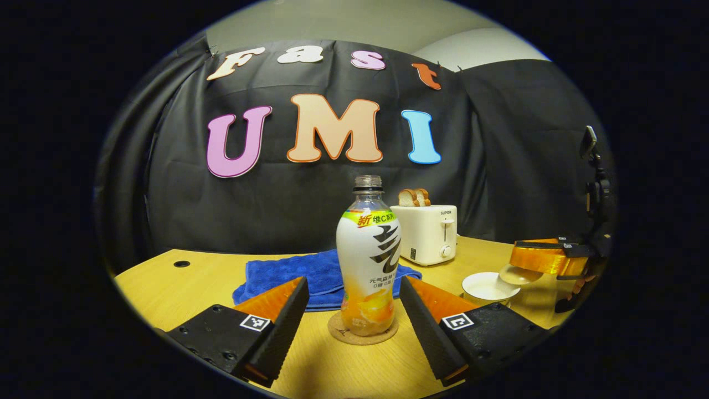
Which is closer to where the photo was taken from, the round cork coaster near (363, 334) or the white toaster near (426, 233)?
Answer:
the round cork coaster
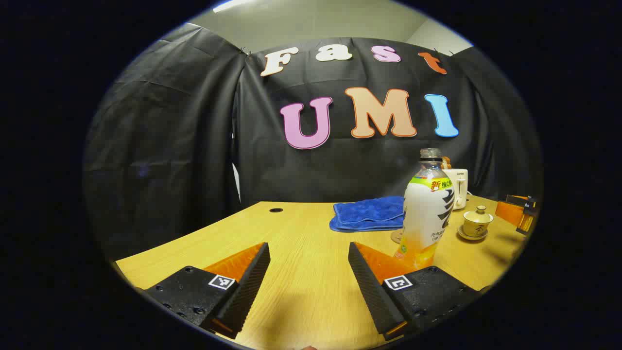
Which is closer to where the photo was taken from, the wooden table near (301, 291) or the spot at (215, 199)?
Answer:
the wooden table near (301, 291)
